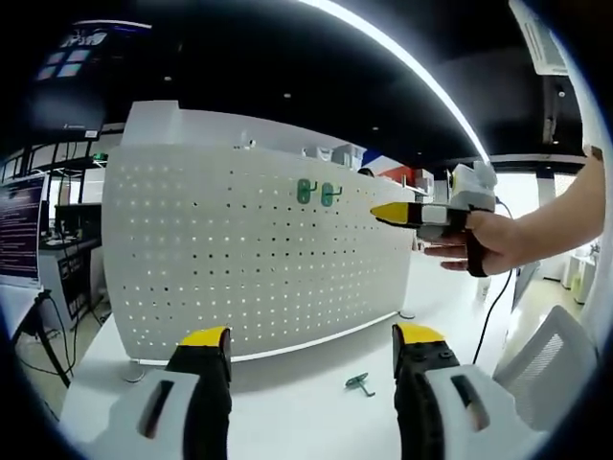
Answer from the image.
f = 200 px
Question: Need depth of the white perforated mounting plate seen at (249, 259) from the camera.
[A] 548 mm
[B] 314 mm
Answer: B

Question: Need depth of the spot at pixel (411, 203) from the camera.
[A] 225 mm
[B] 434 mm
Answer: A

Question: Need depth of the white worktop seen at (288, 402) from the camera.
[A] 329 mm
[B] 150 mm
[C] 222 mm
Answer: C

